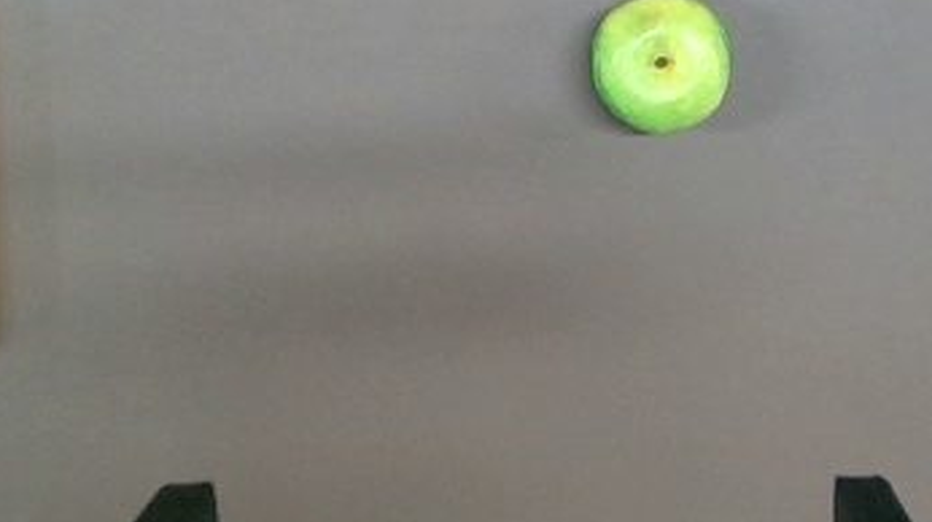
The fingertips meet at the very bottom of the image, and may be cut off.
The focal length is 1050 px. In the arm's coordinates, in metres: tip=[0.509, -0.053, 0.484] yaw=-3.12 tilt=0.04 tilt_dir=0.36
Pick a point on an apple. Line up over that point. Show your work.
Apple: at (658, 49)
Where the gripper would land: (604, 113)
Offset right in the picture: about 0.033 m
Offset up in the picture: about 0.043 m
Picture right, in the arm's axes = (cos(yaw), sin(yaw)) = (cos(-3.12), sin(-3.12)) = (-1.000, -0.022)
Picture up, in the arm's axes = (-sin(yaw), cos(yaw)) = (0.022, -1.000)
Move = offset right * picture right + offset up * picture up = 0.033 * (-1.000, -0.022) + 0.043 * (0.022, -1.000) = (-0.032, -0.044) m
New position = tip + move = (0.509, -0.053) + (-0.032, -0.044) = (0.477, -0.097) m
Distance to move = sqrt((-0.032)^2 + (-0.044)^2) = 0.054 m
Lined up already (within 0.02 m)? 0.054 >= 0.02, so no
